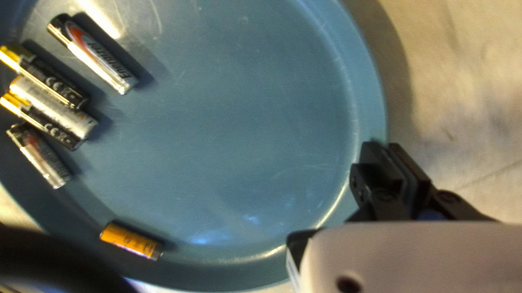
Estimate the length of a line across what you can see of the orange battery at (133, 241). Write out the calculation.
Real size ≈ 4.7 cm
Edge pixels: (103, 230), (159, 252)
Size in pixels = √((159 - 103)² + (252 - 230)²) = 60 px
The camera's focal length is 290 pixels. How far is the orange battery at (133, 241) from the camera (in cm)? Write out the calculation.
Depth = focal length × real size / size in pixels = 290 × 4.7 / 60 = 22.7 cm
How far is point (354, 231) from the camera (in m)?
0.076
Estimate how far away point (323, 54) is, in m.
0.154
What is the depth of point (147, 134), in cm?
19.0
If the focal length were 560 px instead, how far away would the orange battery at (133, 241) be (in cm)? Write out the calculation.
Depth = focal length × real size / size in pixels = 560 × 4.7 / 60 = 43.9 cm
